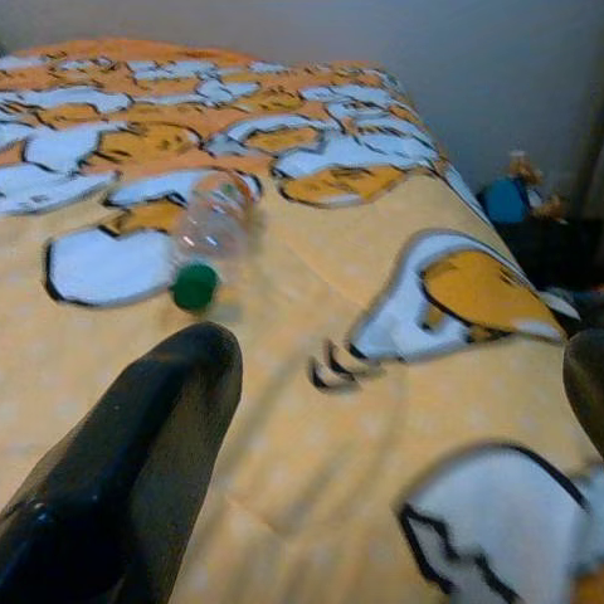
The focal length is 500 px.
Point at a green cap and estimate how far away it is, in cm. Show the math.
Location: (194, 285)
Endpoints: (184, 310), (203, 263)
Span in pixels = sqrt((203 - 184)**2 + (310 - 263)**2) = 51 px
True span ~ 2.9 cm
Distance = focal length * true span / span in pixels = 500 * 2.9 / 51 = 28.4 cm
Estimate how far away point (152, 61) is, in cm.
101.7
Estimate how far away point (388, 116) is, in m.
0.70
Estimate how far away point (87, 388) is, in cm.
26.0
